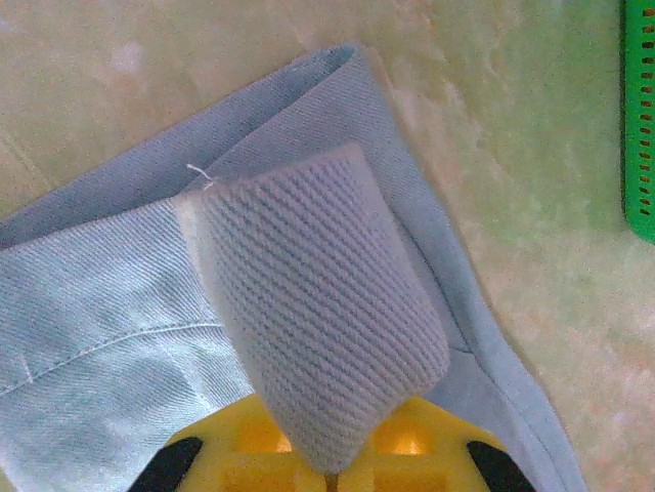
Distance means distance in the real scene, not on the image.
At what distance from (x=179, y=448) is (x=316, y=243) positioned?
0.038 meters

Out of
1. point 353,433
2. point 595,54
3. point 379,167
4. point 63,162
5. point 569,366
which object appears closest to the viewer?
point 353,433

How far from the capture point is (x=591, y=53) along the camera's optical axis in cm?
21.1

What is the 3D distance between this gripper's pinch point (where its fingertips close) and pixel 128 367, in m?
0.099

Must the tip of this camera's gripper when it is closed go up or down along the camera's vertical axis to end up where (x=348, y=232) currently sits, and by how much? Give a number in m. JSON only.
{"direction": "up", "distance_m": 0.032}

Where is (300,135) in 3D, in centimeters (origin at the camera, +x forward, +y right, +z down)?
(15.8, -1.1, -4.3)

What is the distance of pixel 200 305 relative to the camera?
0.492ft

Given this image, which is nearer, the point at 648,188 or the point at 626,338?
the point at 648,188

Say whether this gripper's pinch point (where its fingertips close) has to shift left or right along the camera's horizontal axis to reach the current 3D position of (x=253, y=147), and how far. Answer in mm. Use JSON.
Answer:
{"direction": "left", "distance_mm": 29}

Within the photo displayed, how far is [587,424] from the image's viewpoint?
0.333m

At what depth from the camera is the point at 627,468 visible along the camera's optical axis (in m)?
0.388

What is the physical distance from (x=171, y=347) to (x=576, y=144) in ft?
0.775

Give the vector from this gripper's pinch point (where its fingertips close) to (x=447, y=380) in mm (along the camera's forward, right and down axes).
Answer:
(149, 72, 52)

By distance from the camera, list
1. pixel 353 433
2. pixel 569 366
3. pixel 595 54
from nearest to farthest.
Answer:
pixel 353 433, pixel 595 54, pixel 569 366

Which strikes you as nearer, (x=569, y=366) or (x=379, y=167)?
(x=379, y=167)

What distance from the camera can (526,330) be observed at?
263mm

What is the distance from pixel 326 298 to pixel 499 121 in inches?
7.02

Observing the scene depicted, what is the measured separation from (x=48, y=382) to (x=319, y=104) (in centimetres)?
14.6

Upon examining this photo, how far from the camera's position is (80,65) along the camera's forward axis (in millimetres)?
131

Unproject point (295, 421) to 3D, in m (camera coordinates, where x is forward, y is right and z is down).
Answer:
(0.066, -0.005, 0.029)

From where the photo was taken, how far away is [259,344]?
0.212 ft

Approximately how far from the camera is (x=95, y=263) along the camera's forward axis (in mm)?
138

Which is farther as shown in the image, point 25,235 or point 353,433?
point 25,235

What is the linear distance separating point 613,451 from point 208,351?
40.1cm

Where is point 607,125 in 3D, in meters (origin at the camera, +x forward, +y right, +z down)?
(0.232, 0.163, -0.070)

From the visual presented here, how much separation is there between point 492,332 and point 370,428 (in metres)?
0.203

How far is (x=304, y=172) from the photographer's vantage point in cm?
6.1
